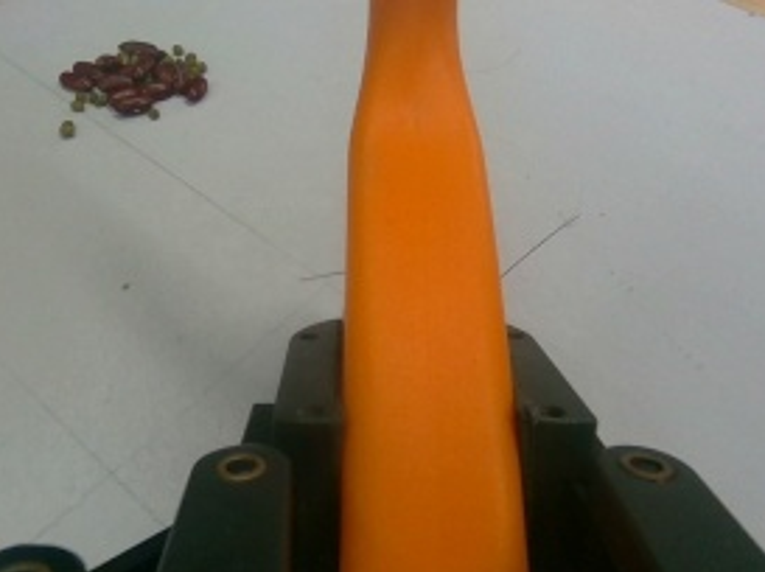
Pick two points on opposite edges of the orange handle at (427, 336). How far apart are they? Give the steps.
Physical size ≈ 2.3 cm
Opposite edges: (346, 336), (505, 336)
Size in the image = 505 - 346 = 159 px
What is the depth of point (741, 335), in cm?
21.1
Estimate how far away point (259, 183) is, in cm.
24.0
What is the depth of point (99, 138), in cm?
25.0
